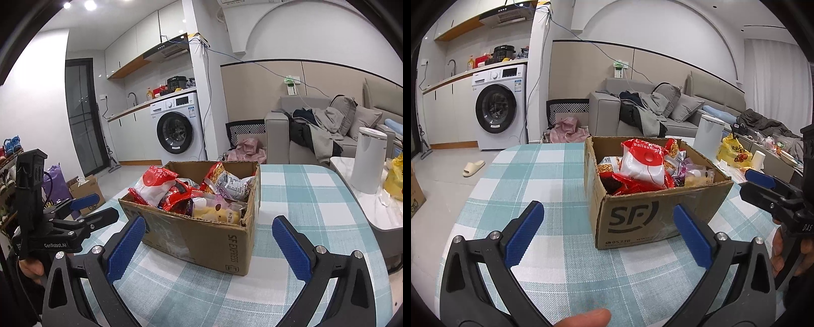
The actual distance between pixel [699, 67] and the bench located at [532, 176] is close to 3.1 meters.
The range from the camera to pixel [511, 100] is 1.2 meters.
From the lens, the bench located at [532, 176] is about 0.3 meters away.
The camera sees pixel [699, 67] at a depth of 2.1 meters.
